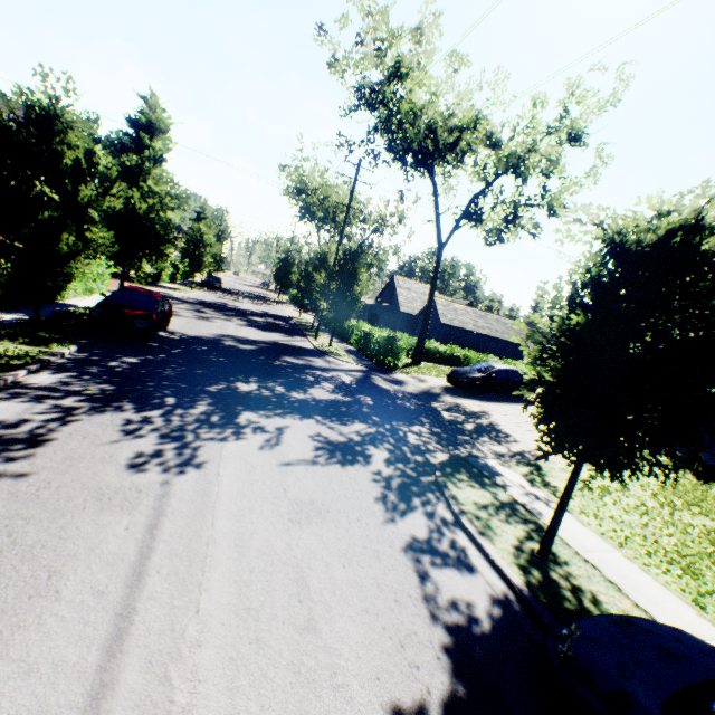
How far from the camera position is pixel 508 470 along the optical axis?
992 centimetres

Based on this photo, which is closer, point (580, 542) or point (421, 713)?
point (421, 713)

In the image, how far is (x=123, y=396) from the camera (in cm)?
829

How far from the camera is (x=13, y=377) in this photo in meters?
7.58

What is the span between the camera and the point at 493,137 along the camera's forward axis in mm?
24562

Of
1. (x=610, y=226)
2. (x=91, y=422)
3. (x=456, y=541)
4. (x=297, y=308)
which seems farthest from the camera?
(x=297, y=308)

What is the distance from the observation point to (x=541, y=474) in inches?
417

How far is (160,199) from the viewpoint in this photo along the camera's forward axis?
15898 mm

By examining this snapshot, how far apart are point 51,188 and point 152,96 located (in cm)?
2593

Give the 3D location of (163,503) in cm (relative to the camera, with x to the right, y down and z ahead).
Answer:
(-281, 211, 518)

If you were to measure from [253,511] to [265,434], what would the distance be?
2859mm

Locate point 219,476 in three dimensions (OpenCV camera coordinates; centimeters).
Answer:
(-238, 206, 618)

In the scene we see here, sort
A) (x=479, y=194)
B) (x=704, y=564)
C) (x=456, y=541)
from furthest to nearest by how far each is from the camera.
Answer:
(x=479, y=194) > (x=704, y=564) > (x=456, y=541)

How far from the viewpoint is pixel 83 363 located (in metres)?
9.59

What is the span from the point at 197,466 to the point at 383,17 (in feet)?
69.0

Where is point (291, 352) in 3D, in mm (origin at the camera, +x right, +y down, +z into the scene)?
(-3422, -259, 18406)

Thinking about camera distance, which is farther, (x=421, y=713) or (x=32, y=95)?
(x=32, y=95)

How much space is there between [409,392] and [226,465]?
11171 millimetres

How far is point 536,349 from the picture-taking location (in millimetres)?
6605

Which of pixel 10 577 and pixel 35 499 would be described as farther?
pixel 35 499

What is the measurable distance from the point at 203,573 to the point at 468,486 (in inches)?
234

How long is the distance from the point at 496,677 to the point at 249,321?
24.3 meters

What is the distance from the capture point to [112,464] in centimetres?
575
